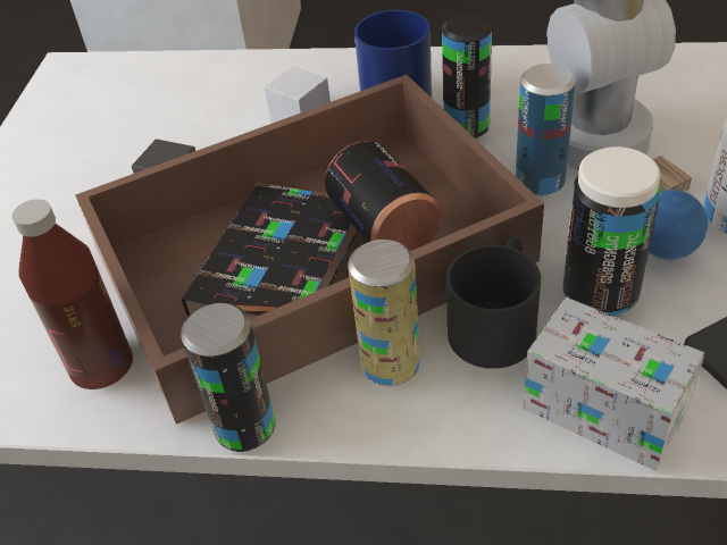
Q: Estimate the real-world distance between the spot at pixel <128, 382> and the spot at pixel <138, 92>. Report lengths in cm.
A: 48.0 cm.
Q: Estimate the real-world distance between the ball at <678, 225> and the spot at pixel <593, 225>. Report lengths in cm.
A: 12.1 cm.
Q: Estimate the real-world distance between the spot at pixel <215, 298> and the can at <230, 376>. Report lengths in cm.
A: 17.8 cm.
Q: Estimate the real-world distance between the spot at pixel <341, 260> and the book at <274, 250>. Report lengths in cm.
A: 6.8 cm.
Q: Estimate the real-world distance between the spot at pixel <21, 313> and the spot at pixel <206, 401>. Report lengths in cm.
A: 28.6 cm.
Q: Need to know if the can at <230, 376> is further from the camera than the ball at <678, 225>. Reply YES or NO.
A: NO.
